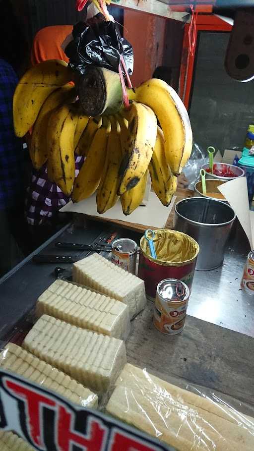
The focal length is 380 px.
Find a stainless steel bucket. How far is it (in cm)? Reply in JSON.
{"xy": [205, 228], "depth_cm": 110.3}
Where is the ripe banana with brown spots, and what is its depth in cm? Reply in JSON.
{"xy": [167, 120], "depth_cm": 70.9}
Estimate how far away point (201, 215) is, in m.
1.287
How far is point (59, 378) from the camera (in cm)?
77.0
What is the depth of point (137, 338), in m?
0.954
